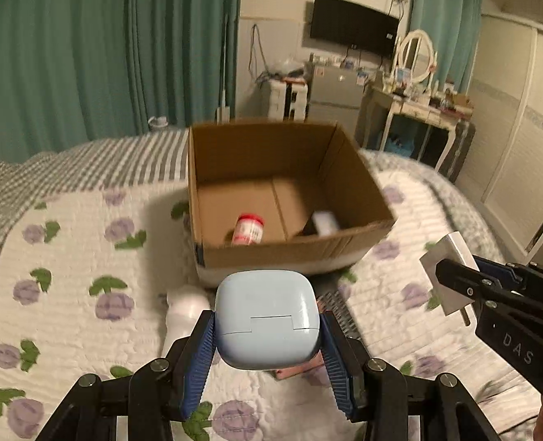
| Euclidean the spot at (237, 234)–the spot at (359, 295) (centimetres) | 17 |
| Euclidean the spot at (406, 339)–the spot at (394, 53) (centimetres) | 228 |
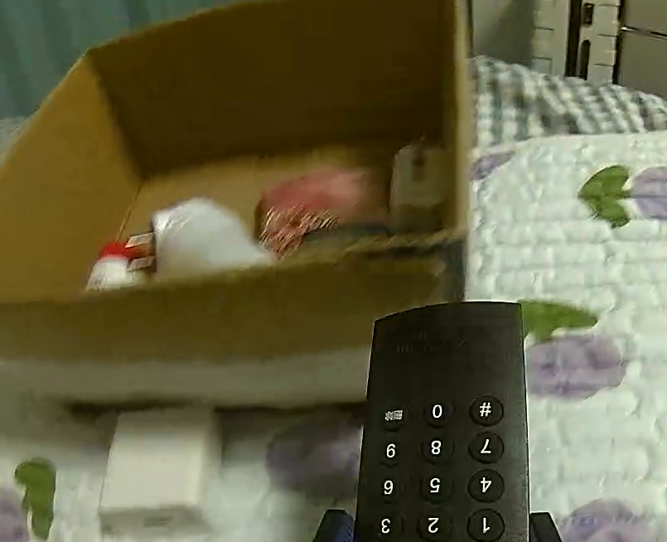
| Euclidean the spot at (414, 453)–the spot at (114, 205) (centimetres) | 28 |
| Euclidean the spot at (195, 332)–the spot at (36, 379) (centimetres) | 11 |
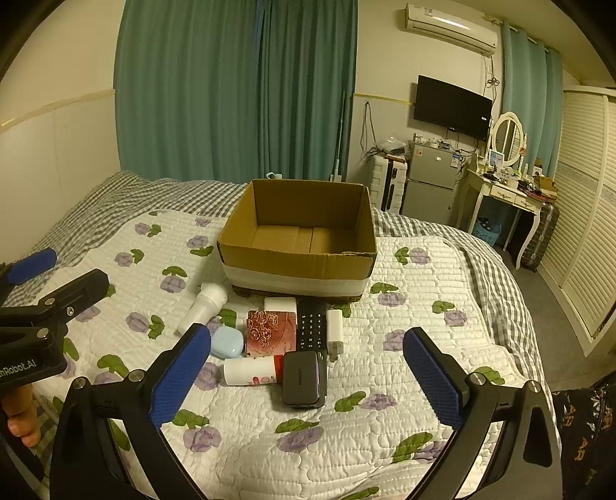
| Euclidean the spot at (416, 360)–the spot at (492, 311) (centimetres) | 36 |
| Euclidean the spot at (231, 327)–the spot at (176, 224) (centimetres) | 32 |
